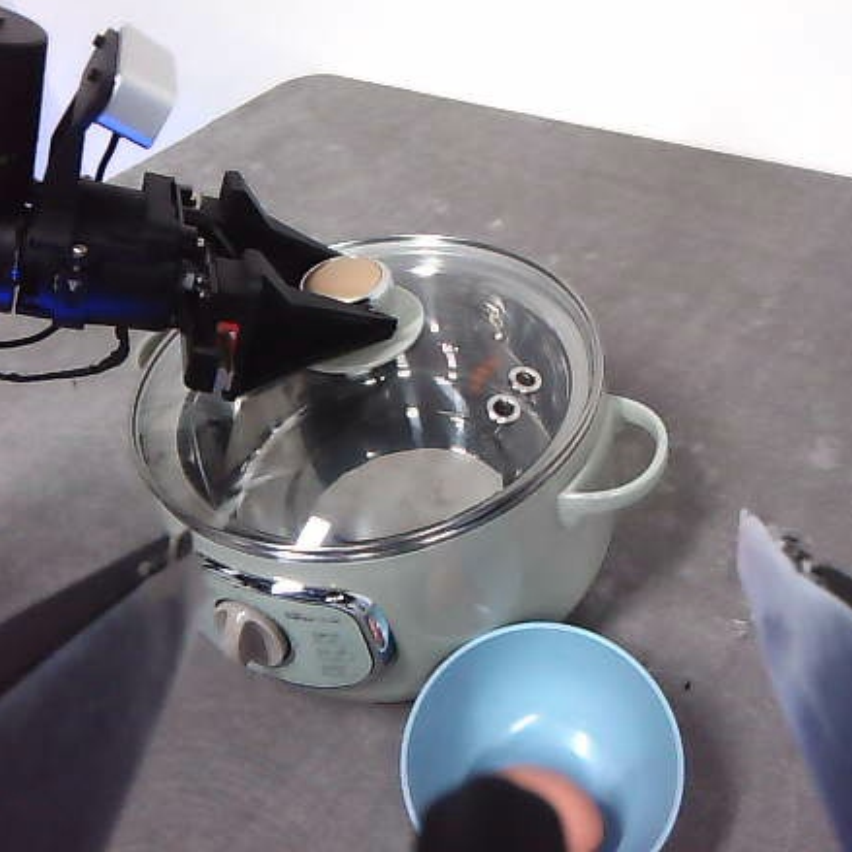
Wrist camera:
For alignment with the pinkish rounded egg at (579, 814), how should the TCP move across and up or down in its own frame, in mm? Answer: right: 44 mm, down: 238 mm
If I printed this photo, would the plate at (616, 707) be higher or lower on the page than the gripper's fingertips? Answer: lower
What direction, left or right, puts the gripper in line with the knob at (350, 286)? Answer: left
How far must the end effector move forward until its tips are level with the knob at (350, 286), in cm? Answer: 28.4 cm
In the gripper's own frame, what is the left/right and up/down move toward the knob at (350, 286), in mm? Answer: left: 59 mm, down: 33 mm
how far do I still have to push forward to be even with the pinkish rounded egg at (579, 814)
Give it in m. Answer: 0.171 m
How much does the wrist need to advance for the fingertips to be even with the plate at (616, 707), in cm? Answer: 21.1 cm
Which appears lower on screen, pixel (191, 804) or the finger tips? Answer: pixel (191, 804)
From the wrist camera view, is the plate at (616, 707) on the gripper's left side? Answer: no
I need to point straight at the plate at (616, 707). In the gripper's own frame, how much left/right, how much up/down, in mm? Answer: right: 65 mm, down: 216 mm
